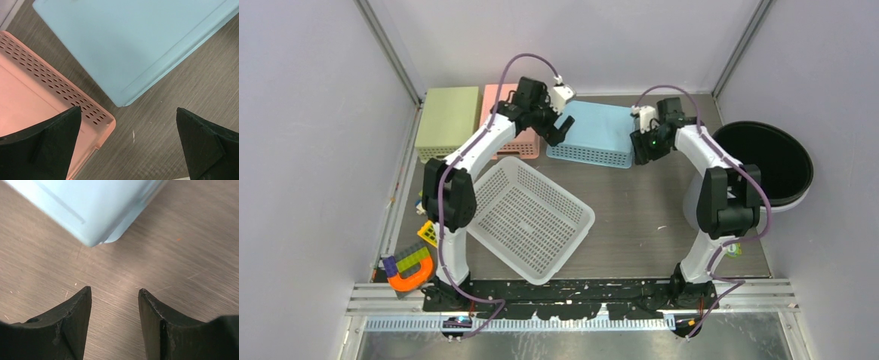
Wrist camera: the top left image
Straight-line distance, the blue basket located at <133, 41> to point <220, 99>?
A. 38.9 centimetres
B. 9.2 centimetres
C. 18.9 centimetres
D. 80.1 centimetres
C.
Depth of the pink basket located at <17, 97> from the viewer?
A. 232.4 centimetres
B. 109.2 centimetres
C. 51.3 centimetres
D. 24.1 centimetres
D.
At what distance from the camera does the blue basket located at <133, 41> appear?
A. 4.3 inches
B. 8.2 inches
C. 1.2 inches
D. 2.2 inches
B.
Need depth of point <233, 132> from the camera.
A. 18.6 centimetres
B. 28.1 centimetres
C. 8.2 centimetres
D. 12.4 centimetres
C.
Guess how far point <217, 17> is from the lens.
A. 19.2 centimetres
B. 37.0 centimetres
A.
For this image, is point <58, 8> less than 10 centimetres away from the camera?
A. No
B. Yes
A.
